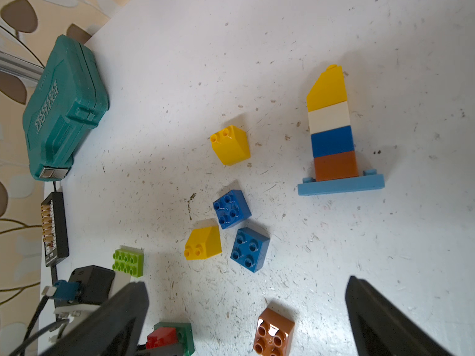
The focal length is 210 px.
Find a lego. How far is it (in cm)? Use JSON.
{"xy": [229, 140], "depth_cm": 22.7}
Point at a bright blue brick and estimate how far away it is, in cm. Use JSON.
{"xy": [230, 207], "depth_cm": 23.1}
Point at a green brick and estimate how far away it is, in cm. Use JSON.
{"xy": [128, 263], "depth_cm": 32.7}
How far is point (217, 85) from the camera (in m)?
0.280
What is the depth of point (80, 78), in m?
0.381
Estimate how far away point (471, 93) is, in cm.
15.8
